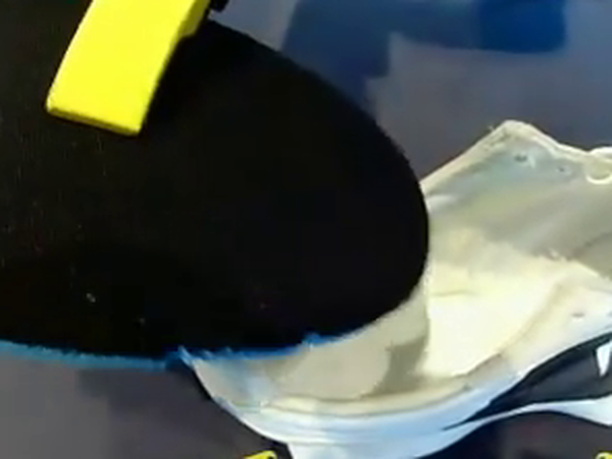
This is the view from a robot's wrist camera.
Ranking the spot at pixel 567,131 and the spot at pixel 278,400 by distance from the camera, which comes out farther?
The spot at pixel 567,131, by depth.
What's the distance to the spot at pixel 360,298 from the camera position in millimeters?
89 millimeters, roughly.
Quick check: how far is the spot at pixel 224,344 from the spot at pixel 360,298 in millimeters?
Best guess: 31 millimeters.
